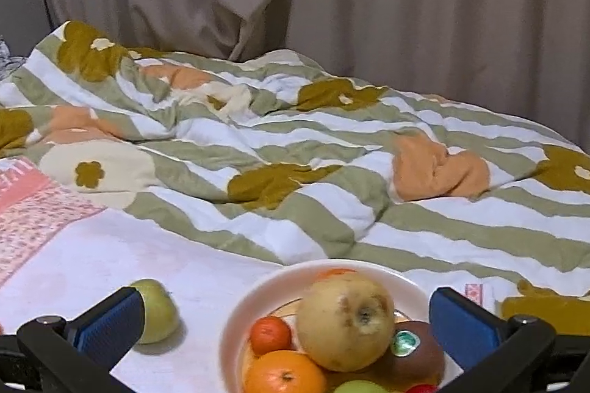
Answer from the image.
The brown kiwi is where the big orange at pixel 285,383 has to end up. Which way does it move, left or right? Format: JSON -> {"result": "right"}
is the large yellow pear too wide for a gripper opening of 20 cm? Format: JSON -> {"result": false}
What horizontal direction, left or right, takes the small mandarin to the brown kiwi in this picture? Format: JSON -> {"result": "right"}
